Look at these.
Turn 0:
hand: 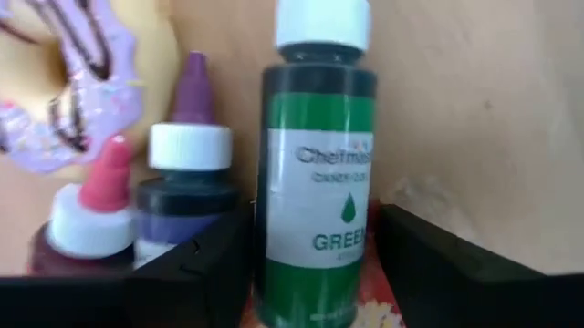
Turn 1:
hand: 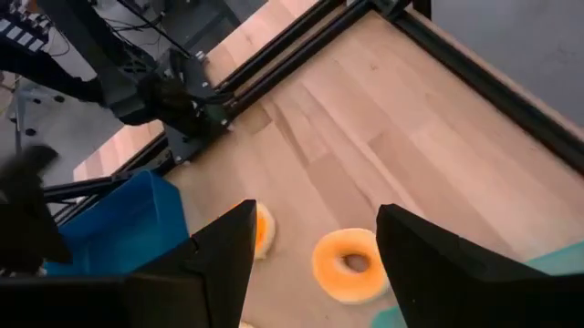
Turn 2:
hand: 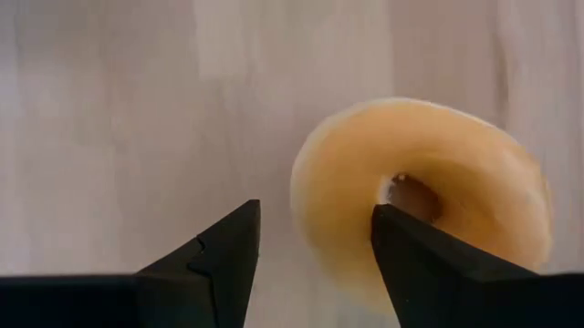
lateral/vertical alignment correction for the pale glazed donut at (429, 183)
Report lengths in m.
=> right by 0.042 metres, then up by 0.009 metres
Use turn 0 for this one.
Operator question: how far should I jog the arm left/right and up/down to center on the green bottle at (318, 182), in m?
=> left by 0.003 metres, then up by 0.024 metres
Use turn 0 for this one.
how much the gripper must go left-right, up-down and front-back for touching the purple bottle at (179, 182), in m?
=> left by 0.045 metres, then up by 0.018 metres, then back by 0.012 metres
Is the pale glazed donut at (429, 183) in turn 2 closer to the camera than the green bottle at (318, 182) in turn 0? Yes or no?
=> no
